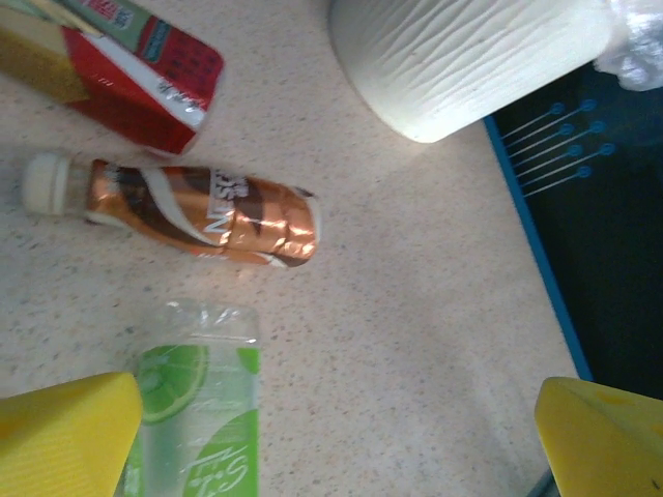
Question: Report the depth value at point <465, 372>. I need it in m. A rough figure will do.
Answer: 0.41 m

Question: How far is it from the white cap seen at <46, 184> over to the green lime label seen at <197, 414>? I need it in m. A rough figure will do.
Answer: 0.14 m

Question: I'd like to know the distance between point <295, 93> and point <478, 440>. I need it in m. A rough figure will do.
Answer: 0.38 m

